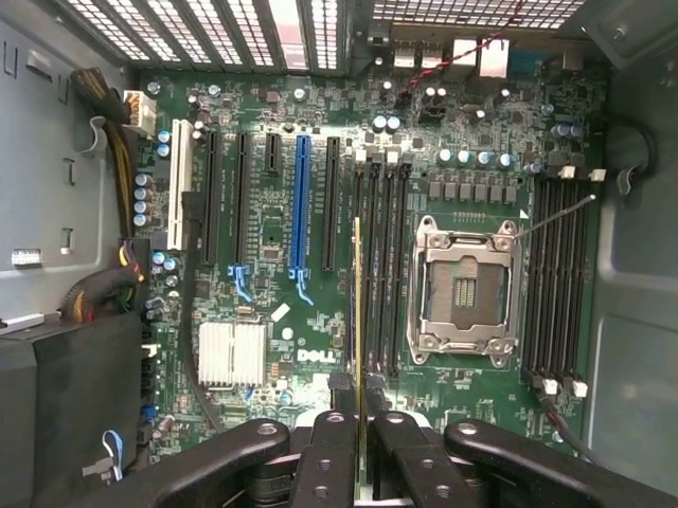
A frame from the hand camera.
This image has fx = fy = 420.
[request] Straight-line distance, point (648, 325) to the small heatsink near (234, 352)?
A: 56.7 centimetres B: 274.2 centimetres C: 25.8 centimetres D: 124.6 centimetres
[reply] C
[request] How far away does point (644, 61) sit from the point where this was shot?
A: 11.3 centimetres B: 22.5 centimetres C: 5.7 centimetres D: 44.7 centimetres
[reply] B
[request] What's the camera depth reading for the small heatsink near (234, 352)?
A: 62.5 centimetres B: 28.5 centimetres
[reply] B
